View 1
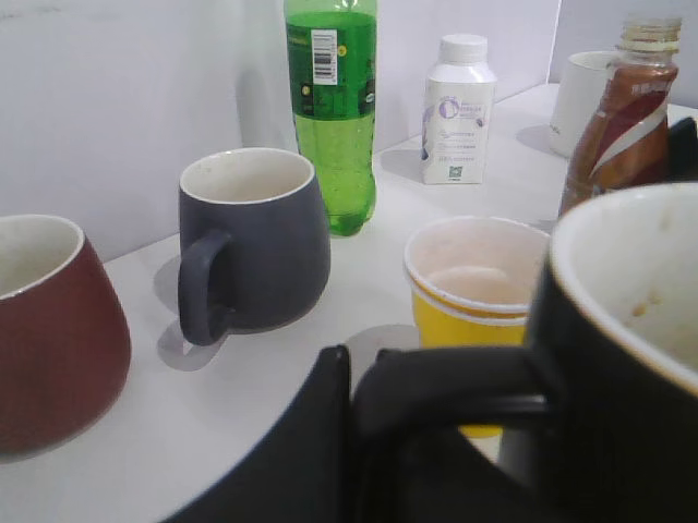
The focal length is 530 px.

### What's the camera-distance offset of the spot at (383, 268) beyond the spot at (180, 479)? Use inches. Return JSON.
{"answer_in": 5.6}

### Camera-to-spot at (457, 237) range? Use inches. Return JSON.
{"answer_in": 10.6}

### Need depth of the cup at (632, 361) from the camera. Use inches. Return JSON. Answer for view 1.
{"answer_in": 2.7}

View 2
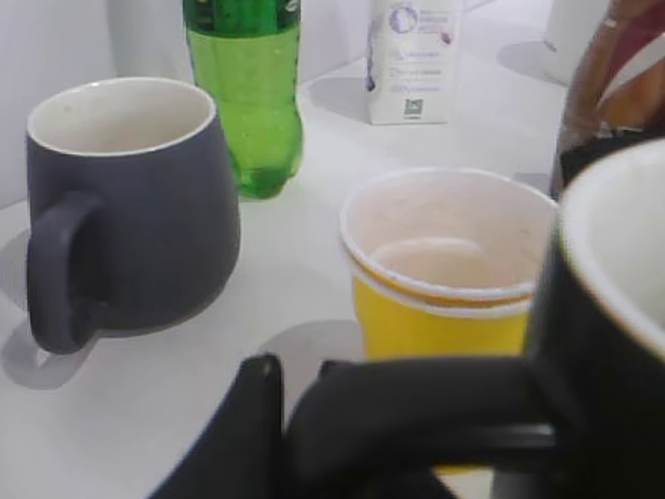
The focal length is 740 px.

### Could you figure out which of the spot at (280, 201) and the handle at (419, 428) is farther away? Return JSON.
{"answer": "spot at (280, 201)"}

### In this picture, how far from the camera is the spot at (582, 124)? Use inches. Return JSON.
{"answer_in": 14.8}

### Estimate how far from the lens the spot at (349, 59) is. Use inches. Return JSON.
{"answer_in": 23.6}

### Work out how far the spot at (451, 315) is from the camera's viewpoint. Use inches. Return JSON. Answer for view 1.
{"answer_in": 8.5}

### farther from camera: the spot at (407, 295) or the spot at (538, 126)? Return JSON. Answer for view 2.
{"answer": "spot at (538, 126)"}

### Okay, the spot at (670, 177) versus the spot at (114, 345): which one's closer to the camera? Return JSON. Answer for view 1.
{"answer": "spot at (114, 345)"}

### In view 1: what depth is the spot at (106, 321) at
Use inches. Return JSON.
{"answer_in": 10.1}

